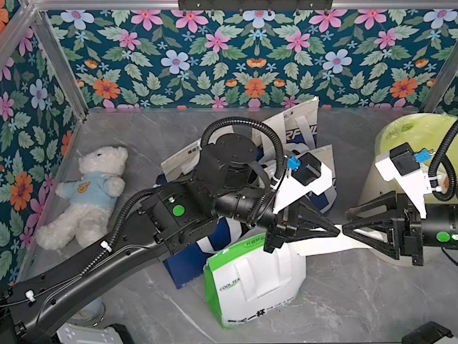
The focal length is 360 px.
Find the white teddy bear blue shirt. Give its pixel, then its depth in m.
(83, 216), 0.915 m
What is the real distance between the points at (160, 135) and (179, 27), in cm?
34.2
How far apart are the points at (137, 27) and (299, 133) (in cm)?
54.4
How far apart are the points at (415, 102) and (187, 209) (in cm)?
106.5
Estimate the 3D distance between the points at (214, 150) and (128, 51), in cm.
75.2
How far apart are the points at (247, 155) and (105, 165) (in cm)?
62.5
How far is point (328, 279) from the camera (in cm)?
87.5
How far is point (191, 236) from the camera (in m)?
0.466
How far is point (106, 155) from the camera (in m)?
0.984
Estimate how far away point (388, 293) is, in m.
0.858
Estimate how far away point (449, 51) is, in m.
1.089
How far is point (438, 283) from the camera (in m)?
0.863
